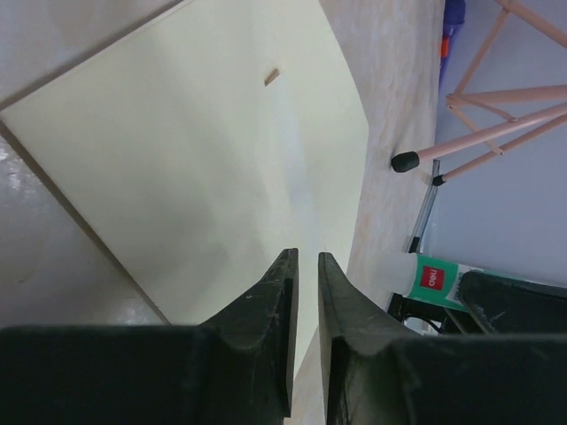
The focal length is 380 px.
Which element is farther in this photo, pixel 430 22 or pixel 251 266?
pixel 430 22

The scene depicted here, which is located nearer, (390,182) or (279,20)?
(279,20)

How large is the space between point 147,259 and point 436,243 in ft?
2.780

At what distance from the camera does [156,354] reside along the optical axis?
3.3cm

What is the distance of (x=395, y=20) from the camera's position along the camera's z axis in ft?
1.070

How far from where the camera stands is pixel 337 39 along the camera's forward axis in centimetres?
22.5

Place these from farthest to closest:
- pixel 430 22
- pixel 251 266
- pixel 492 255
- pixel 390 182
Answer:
pixel 492 255 > pixel 430 22 > pixel 390 182 > pixel 251 266

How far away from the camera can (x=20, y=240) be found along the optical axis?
3.52 inches

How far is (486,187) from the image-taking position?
0.743 m

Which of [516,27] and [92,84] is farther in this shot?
[516,27]

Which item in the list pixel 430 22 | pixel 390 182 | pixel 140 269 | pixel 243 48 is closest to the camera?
pixel 140 269

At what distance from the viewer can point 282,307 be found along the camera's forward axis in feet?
0.302

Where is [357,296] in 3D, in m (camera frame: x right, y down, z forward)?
(0.019, 0.021, 0.097)

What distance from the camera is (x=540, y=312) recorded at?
0.141 metres

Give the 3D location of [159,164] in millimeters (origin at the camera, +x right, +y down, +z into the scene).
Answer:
(-38, -15, 121)

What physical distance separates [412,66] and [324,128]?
0.815 ft

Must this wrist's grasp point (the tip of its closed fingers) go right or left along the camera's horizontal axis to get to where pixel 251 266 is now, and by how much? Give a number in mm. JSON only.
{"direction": "left", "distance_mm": 24}

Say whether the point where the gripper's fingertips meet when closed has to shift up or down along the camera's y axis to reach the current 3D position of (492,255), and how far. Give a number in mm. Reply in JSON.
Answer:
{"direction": "down", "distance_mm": 77}

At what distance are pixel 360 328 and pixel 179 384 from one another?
5.0cm

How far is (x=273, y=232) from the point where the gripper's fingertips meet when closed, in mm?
47

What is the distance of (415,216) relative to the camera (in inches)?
24.29

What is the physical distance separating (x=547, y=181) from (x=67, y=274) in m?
0.810

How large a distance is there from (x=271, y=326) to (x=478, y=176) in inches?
30.42

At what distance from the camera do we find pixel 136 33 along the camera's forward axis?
0.106 m

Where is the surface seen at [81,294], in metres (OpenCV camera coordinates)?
(-0.054, 0.022, 0.105)

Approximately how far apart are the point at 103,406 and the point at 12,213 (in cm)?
7.4

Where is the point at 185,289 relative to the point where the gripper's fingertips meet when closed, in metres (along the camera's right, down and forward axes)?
(-0.044, 0.009, -0.007)
